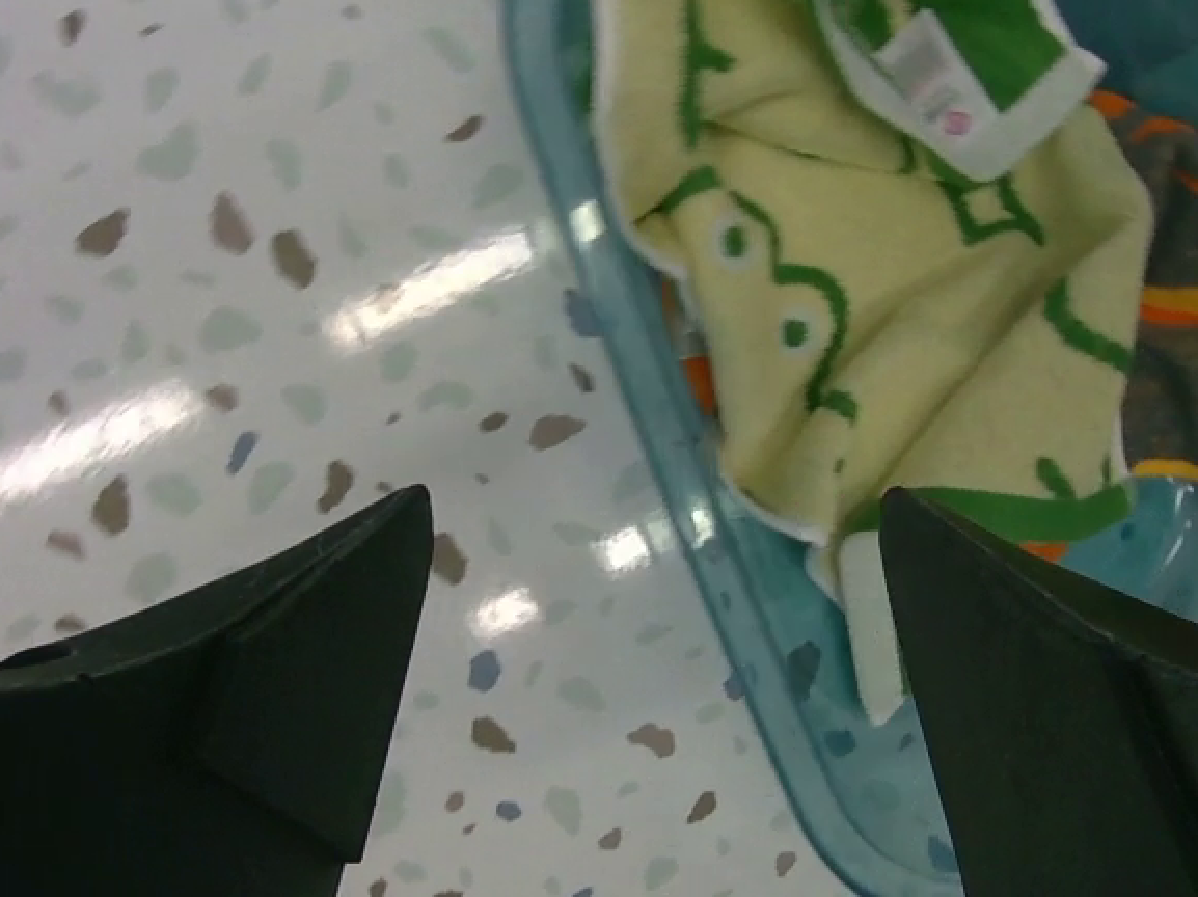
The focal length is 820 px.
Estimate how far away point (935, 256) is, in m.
0.304
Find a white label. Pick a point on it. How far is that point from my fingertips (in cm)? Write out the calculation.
Where the fingertips would meet: pixel (654, 509), depth ≈ 14.9 cm
White label: pixel (924, 65), depth ≈ 28.8 cm
Ahead = object depth - fingertip depth = 28.8 - 14.9 = 13.9 cm
Right of the fingertips ≈ 9.5 cm
Down from the fingertips ≈ -14.1 cm
Total distance = √(ahead² + right² + down²) = √(13.9² + 9.5² + (-14.1)²) = 22.0 cm
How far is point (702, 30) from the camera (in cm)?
24.0
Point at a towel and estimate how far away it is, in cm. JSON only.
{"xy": [920, 327], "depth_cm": 28.8}
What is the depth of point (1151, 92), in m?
0.299
